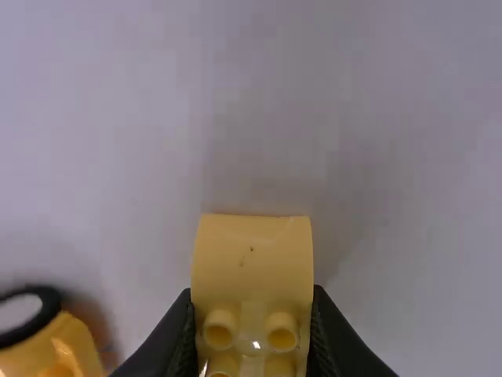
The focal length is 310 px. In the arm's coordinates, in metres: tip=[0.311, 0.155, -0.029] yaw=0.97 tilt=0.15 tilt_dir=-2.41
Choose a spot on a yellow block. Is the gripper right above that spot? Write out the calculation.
Yellow block: at (251, 254)
Going straight down, the gripper lands at: (254, 305)
Error right in the picture ≈ 0.001 m
Error up in the picture ≈ 0.024 m
Picture right, in the arm's axes = (cos(yaw), sin(yaw)) = (cos(0.97), sin(0.97)) = (0.565, 0.825)
Picture up, in the arm's axes = (-sin(yaw), cos(yaw)) = (-0.825, 0.565)
Move = error right · picture right + error up · picture up = 0.001 · (0.565, 0.825) + 0.024 · (-0.825, 0.565) = (-0.019, 0.014) m
Goal = tip + move = (0.311, 0.155) + (-0.019, 0.014) = (0.292, 0.169) m
Distance to move = √((-0.019)² + 0.014²) = 0.024 m
Lined up (within 0.02 m)? 0.024 ≥ 0.02, so no
